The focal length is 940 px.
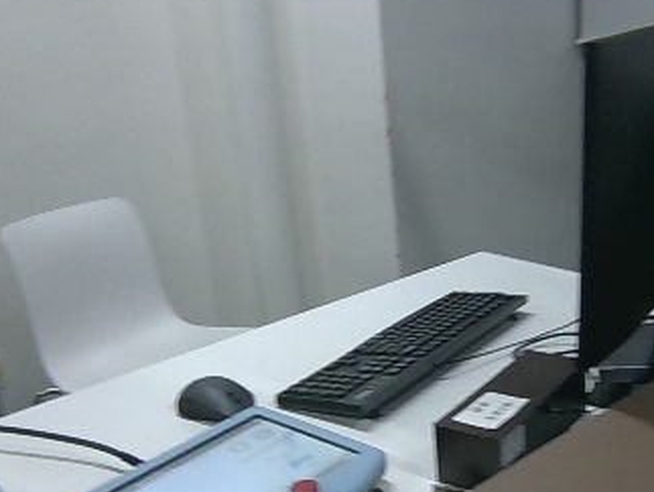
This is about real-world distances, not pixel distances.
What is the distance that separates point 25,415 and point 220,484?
0.392m

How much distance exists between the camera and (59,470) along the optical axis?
3.535ft

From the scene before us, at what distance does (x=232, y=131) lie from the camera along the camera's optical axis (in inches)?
107.41

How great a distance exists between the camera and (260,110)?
2.718 m

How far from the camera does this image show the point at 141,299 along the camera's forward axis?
2351 millimetres

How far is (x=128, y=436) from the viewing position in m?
1.147

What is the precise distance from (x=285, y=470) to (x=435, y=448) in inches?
6.16

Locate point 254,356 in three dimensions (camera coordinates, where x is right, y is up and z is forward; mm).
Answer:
(-102, -158, 1362)

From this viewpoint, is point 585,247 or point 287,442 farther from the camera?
point 287,442

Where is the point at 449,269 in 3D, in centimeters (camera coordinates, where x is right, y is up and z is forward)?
(22.2, -4.1, 170.5)

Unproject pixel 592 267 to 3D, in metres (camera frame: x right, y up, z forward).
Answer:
(0.248, -0.019, 0.868)

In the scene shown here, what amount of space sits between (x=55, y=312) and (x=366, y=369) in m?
1.193

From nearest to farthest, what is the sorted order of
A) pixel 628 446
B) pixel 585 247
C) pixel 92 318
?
pixel 628 446
pixel 585 247
pixel 92 318

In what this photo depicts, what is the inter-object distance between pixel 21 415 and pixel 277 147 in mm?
1621

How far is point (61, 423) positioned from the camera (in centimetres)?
120.4

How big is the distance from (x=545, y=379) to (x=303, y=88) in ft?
5.521

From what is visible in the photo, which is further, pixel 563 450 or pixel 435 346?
pixel 435 346

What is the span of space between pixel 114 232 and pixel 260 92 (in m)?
0.640

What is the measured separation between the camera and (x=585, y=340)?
892 millimetres

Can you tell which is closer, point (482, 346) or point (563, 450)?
point (563, 450)

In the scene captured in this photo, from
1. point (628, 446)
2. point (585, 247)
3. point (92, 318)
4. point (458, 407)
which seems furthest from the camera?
point (92, 318)

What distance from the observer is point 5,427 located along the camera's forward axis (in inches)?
47.08

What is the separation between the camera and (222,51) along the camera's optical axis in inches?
105.73
